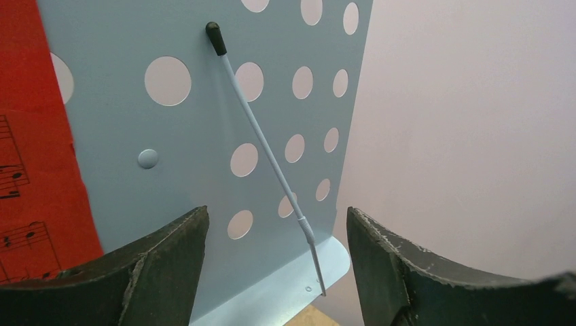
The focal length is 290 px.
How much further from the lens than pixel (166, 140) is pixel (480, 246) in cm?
43.8 cm
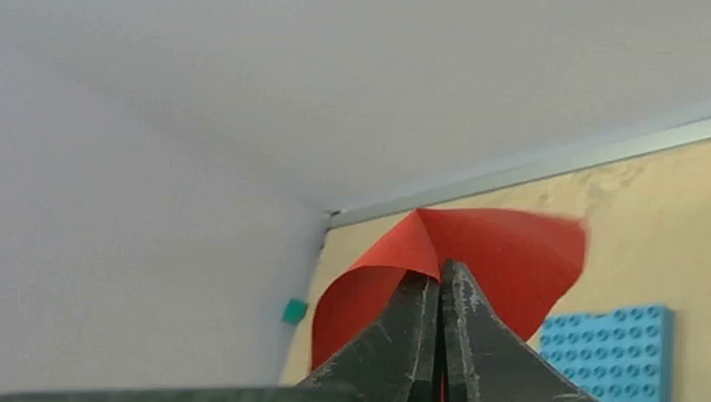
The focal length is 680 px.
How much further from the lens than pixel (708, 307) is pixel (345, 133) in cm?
35.8 cm
